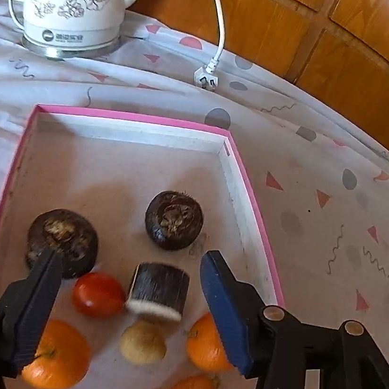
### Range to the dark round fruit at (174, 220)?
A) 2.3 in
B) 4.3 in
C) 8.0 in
C) 8.0 in

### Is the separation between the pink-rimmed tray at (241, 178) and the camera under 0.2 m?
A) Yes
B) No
B) No

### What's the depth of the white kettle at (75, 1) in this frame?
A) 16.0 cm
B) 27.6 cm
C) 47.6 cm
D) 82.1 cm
B) 27.6 cm

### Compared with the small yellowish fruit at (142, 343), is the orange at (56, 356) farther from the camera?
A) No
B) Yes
A) No

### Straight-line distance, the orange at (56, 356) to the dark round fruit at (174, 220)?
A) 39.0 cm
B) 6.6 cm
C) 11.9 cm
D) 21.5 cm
C) 11.9 cm

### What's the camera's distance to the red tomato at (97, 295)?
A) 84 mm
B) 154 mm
B) 154 mm

